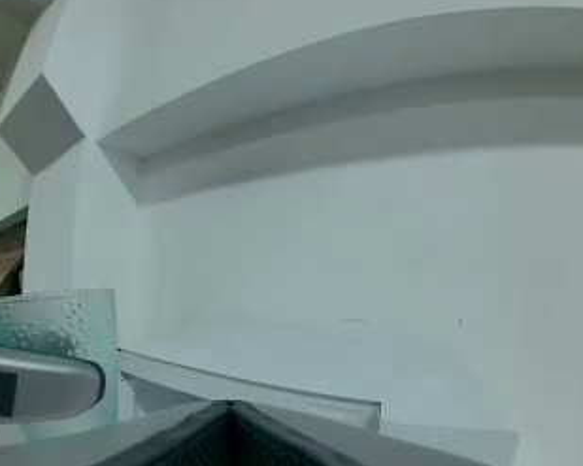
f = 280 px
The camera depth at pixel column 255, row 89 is 51.9 centimetres.
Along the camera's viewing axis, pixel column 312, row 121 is 57.1 centimetres out.
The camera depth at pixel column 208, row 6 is 50.9 centimetres.
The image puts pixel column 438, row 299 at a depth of 43.7 centimetres.
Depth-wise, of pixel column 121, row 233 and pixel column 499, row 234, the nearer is pixel column 499, row 234.
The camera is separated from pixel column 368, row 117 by 52.8 centimetres.
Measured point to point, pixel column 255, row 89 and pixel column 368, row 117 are 21.9 centimetres apart.
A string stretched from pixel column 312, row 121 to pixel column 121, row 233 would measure 54.8 centimetres.
